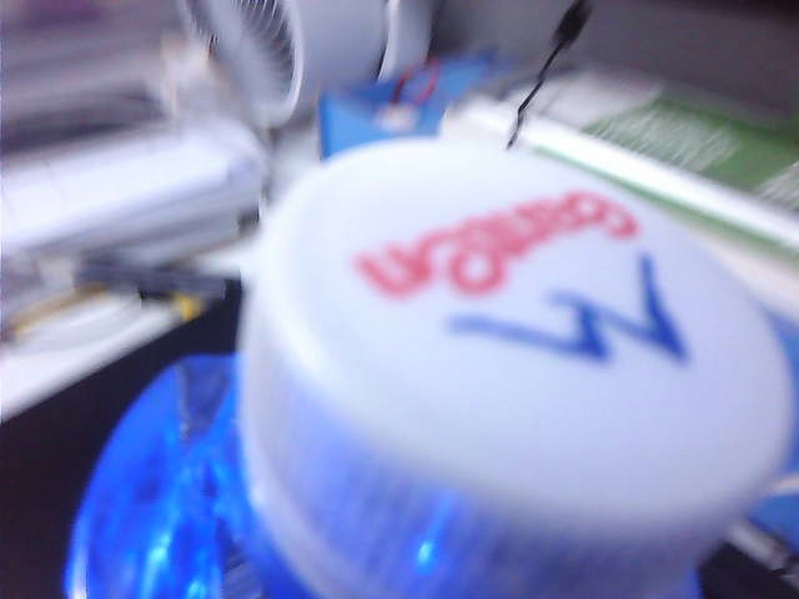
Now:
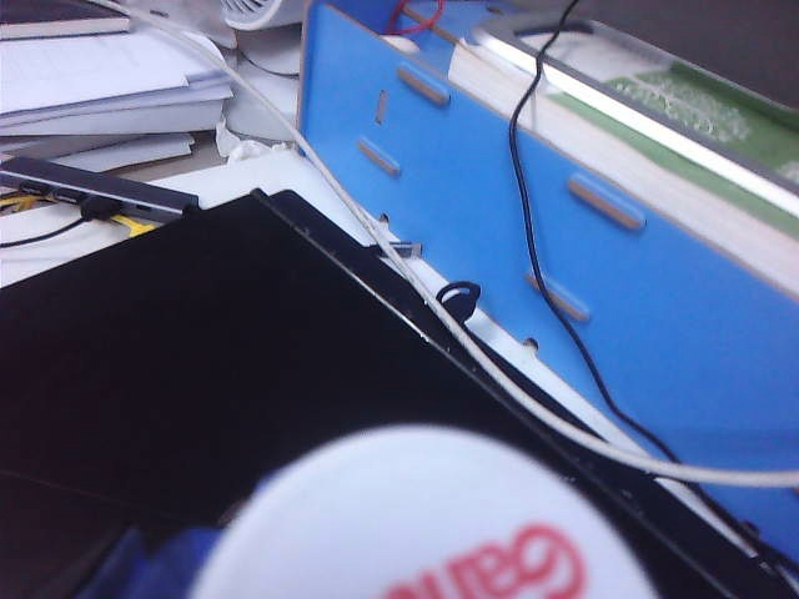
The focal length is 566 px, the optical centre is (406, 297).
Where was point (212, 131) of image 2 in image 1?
[255, 215]
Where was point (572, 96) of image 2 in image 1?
[548, 149]
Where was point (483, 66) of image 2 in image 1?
[465, 134]
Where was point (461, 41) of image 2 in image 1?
[448, 110]
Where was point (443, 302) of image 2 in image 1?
hidden
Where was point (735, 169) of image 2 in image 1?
[708, 195]
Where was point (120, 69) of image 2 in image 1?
[170, 171]
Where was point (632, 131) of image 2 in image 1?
[607, 172]
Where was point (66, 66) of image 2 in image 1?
[125, 176]
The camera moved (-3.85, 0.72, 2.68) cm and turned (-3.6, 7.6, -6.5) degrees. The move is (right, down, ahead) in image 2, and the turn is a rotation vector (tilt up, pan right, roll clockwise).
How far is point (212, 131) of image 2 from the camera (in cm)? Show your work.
Match in image 1: (255, 215)
Lens distortion: small
Corrected for the turn = (255, 215) rotated by (3.6, -7.6, 6.5) degrees = (182, 152)
Disparity in x = 182 - 212 = -30 px
Pixels from centre = 182 - 406 = -224 px
Depth = (focal length * move right - pixels from centre * move ahead) / disparity = (566 * (-3.85) - (-224) * 2.68) / (-30) = (-2179.1 - (-600.32)) / (-30) = -1578.78 / (-30) = 52.6 cm
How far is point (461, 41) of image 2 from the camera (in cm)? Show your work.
Match in image 1: (448, 110)
Lens distortion: small
Corrected for the turn = (448, 110) rotated by (3.6, -7.6, 6.5) degrees = (396, 72)
Disparity in x = 396 - 461 = -65 px
Pixels from centre = 396 - 406 = -10 px
Depth = (focal length * move right - pixels from centre * move ahead) / disparity = (566 * (-3.85) - (-10) * 2.68) / (-65) = (-2179.1 - (-26.8)) / (-65) = -2152.3 / (-65) = 33.1 cm
